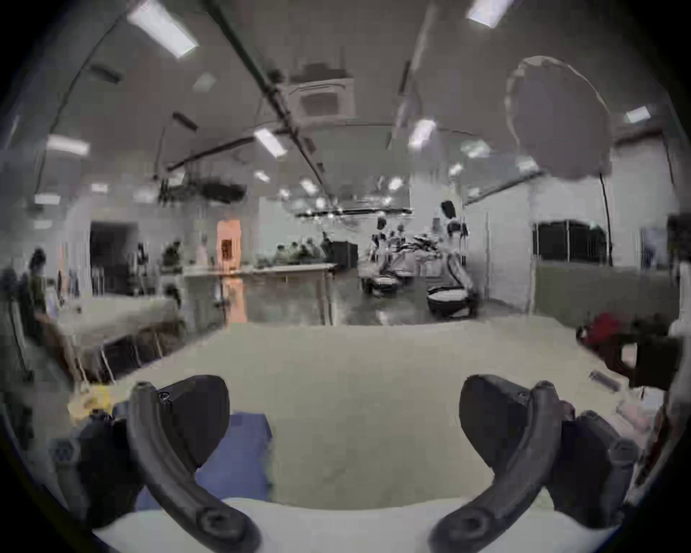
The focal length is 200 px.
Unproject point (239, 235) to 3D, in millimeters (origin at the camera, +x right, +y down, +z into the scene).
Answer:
(-3945, -1523, 6836)

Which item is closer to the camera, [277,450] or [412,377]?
[277,450]

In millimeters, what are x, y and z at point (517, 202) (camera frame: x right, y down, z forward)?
(2390, -1038, 2064)

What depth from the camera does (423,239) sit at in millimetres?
2353

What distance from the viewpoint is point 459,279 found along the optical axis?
2.45 meters

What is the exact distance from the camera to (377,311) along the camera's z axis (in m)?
3.21

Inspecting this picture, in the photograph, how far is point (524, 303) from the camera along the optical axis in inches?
84.00

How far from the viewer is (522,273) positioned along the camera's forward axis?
2156 millimetres

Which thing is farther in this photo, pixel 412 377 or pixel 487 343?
pixel 487 343

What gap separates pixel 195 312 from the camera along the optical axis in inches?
81.54

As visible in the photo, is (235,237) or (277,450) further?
(235,237)

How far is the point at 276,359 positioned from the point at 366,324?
1973 mm

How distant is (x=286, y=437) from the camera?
370 millimetres

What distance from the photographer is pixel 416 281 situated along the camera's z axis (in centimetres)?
485.2

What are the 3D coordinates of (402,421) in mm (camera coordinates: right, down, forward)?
(137, 351, 405)

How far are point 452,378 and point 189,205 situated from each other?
28.196ft

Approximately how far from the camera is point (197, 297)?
208.1 centimetres

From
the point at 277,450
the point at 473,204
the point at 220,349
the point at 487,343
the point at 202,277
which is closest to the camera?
the point at 277,450

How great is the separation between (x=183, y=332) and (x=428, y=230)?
237.23 inches

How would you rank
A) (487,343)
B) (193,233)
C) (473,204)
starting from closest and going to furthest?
1. (487,343)
2. (473,204)
3. (193,233)

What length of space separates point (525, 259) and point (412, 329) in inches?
93.71

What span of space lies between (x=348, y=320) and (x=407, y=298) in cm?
147.2

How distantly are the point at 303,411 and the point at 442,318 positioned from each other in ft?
7.81
